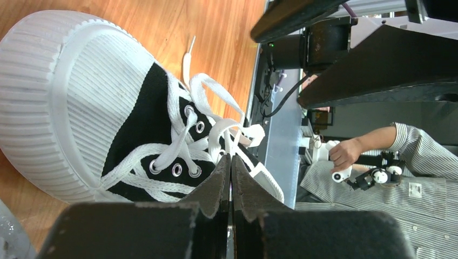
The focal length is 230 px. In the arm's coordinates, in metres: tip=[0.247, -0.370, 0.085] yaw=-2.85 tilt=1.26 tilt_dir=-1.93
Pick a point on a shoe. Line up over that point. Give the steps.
Shoe: pixel (112, 134)
Going straight down, the gripper lands at: (201, 156)
Error right in the image ≈ -0.058 m
Error up in the image ≈ 0.016 m
Image right, in the arm's axes = (cos(yaw), sin(yaw)) = (cos(-2.85), sin(-2.85)) = (-0.958, -0.287)
Image up, in the arm's axes = (-sin(yaw), cos(yaw)) = (0.287, -0.958)
Move = error right · image right + error up · image up = -0.058 · (-0.958, -0.287) + 0.016 · (0.287, -0.958) = (0.060, 0.001) m
New position = tip + move = (0.247, -0.370) + (0.060, 0.001) = (0.307, -0.369) m
Distance to move = √(0.060² + 0.001²) = 0.060 m
Lined up before the move (within 0.02 m)? 0.060 ≥ 0.02, so no
